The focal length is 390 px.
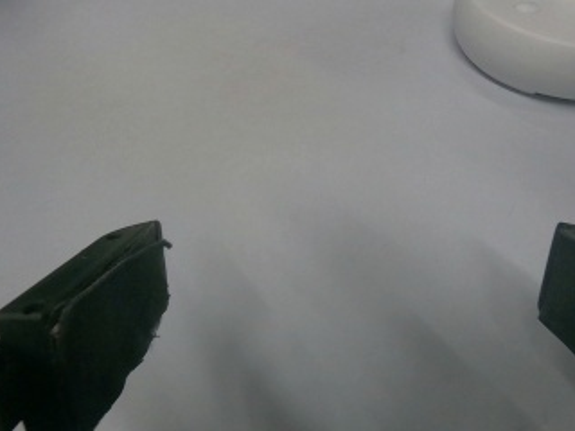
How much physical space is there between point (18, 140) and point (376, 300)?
0.620 feet

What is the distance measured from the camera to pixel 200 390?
119 mm

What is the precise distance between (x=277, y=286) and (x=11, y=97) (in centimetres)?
19.5

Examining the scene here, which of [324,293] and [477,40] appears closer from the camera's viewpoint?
[324,293]

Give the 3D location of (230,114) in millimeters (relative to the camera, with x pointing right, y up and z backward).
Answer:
(-28, 51, -197)

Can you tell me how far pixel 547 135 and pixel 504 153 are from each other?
0.94 inches

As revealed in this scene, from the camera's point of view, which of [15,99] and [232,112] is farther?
[15,99]

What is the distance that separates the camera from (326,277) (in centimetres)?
13.7

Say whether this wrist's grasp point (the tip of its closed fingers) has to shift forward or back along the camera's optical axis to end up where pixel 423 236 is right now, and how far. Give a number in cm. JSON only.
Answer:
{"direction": "forward", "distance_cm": 3.0}

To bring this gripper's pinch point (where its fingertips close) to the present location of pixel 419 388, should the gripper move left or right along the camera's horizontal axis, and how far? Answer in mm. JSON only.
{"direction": "right", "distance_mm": 23}

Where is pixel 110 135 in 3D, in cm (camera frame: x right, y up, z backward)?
(-8.6, 3.9, -19.6)

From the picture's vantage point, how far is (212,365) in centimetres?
12.3

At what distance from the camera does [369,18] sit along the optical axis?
0.239 m

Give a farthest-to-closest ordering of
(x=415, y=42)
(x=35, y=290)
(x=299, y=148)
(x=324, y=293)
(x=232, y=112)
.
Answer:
1. (x=415, y=42)
2. (x=232, y=112)
3. (x=299, y=148)
4. (x=324, y=293)
5. (x=35, y=290)

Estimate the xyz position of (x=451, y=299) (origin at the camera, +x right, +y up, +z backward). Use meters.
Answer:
(0.055, -0.028, -0.126)

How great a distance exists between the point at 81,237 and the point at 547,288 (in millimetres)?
159

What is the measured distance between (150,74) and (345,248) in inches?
6.22

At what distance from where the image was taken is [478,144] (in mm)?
166

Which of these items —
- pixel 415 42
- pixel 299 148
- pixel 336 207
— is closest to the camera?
pixel 336 207

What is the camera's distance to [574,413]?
10.3 centimetres

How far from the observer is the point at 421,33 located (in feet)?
0.732

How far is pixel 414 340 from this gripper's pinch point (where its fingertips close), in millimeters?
41

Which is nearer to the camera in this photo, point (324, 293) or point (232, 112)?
point (324, 293)

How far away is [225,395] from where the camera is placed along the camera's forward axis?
0.385 ft

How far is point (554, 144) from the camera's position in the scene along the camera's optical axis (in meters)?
0.161

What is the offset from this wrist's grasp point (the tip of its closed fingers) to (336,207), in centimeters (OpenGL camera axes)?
(0.4, 1.0, -4.3)

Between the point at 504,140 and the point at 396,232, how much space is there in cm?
7.1
